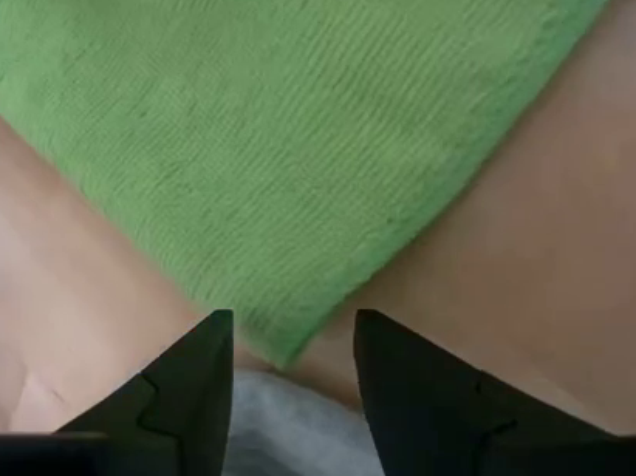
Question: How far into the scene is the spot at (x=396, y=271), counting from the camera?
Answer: The spot at (x=396, y=271) sits about 12.0 cm away.

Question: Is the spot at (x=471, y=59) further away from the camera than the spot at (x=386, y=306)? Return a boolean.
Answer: false

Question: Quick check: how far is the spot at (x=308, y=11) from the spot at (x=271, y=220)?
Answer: My estimate is 4.8 cm.

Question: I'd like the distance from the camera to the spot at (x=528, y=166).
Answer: It's 10.5 cm away.

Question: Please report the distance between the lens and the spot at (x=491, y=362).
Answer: Looks like 11.4 cm.

